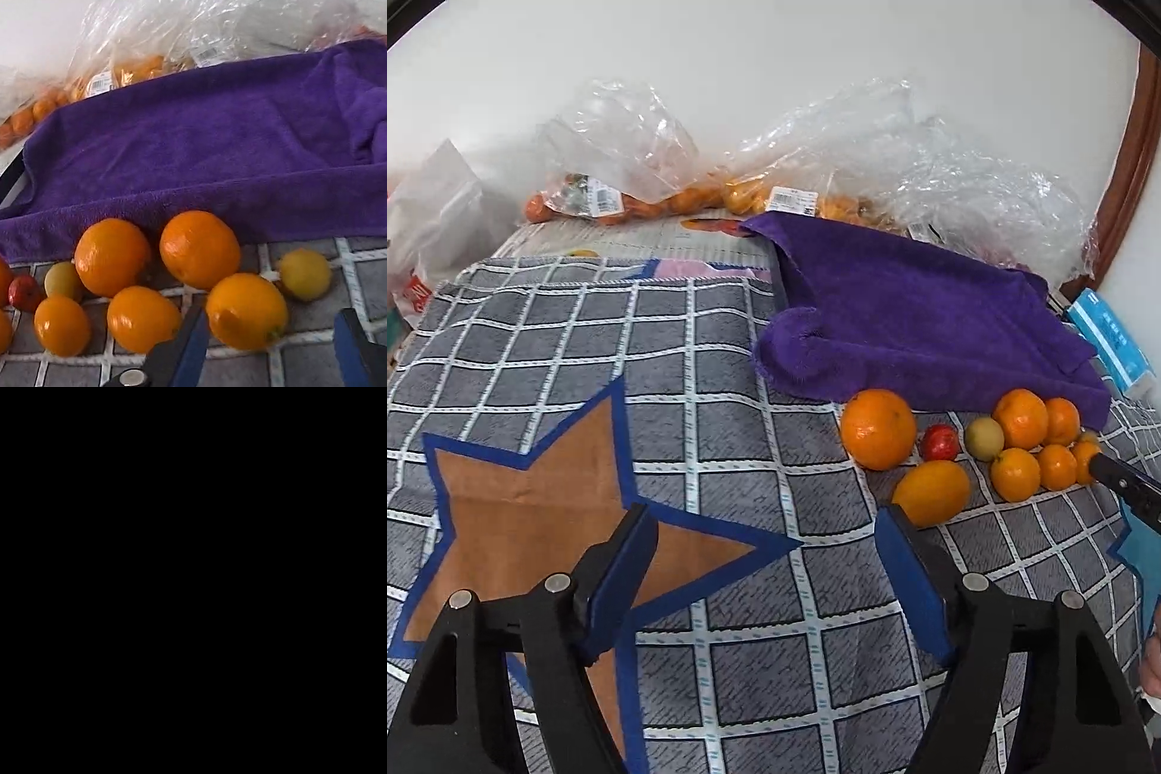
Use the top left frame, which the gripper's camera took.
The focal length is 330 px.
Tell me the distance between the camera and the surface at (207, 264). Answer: About 14.8 centimetres
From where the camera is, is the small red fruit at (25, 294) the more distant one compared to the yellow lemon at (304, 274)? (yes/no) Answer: Yes
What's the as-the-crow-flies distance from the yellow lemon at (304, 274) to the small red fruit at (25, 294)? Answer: About 16.7 centimetres
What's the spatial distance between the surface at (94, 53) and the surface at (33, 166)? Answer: About 21.1 centimetres
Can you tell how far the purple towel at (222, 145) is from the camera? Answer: About 25.7 centimetres
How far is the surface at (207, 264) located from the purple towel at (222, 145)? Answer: About 13.1 centimetres
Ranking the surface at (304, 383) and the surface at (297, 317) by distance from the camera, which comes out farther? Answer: The surface at (297, 317)
